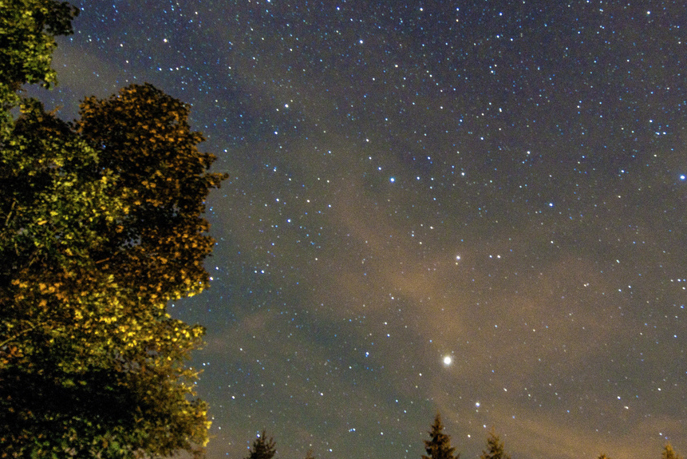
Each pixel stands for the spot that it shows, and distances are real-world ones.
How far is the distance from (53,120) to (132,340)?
16.8 feet

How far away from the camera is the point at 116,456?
1128cm

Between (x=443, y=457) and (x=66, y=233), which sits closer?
(x=66, y=233)

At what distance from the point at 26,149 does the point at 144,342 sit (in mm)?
4178

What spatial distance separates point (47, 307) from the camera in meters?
11.0

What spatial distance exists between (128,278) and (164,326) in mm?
1328

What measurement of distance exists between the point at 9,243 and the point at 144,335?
2.82 metres

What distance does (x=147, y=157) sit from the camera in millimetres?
12927

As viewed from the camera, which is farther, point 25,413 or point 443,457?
point 443,457

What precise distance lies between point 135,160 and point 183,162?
0.98 metres

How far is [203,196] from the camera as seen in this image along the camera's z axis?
13.4 metres

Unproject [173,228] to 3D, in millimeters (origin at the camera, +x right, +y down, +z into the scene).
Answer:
(-3546, -208, 12887)

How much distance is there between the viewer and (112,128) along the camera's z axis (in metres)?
13.0

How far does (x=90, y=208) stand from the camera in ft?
35.8

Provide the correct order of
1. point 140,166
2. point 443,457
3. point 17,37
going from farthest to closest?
point 443,457 > point 140,166 > point 17,37

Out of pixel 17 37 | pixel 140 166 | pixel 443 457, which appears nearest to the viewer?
pixel 17 37

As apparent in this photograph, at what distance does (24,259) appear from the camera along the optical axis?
11400 mm

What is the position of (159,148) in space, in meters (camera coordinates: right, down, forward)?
(-3.98, -2.05, 13.00)

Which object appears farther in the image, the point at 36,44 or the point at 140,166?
the point at 140,166

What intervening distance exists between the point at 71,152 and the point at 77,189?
0.77 m

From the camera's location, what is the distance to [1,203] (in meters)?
10.7

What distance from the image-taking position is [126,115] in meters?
13.0

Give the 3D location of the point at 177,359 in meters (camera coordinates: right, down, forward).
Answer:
(-3.10, 2.46, 12.14)
